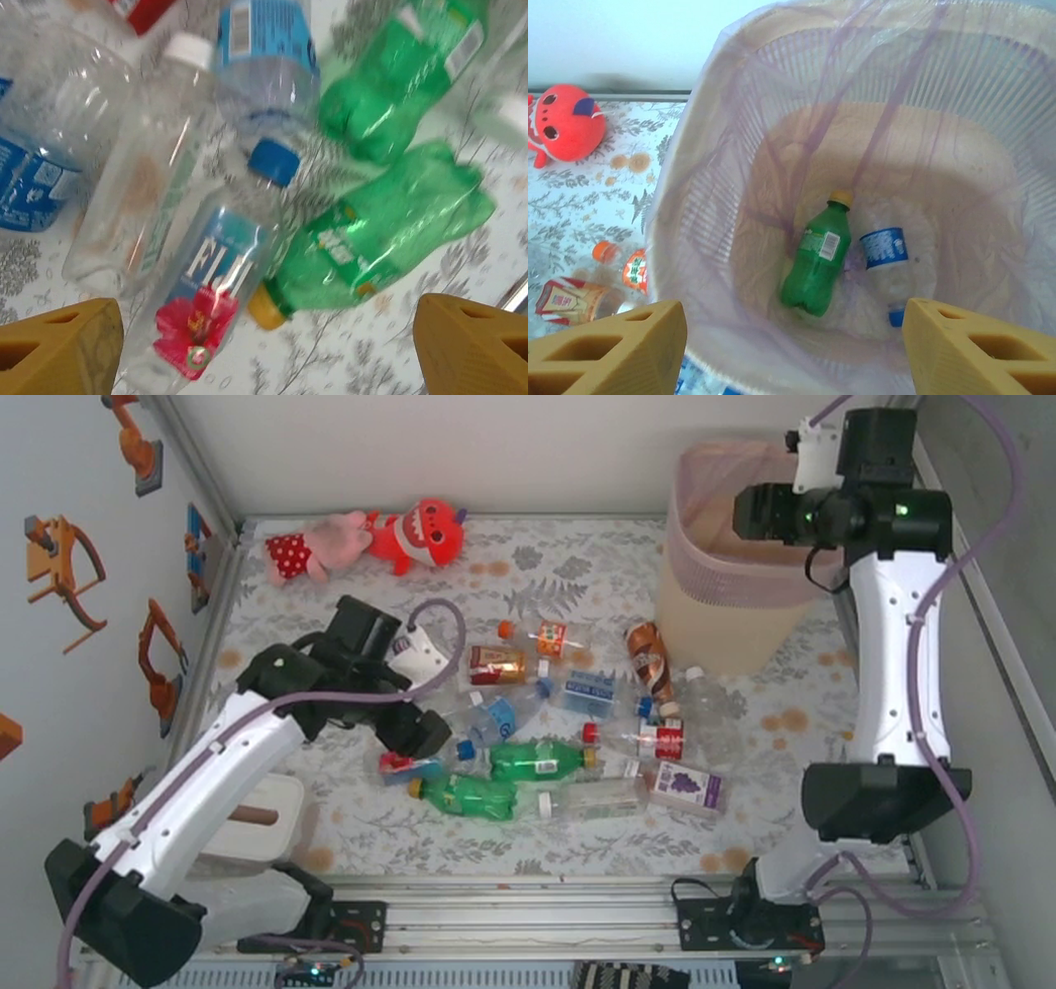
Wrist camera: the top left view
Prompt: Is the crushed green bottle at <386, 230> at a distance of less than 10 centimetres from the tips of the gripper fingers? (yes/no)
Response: no

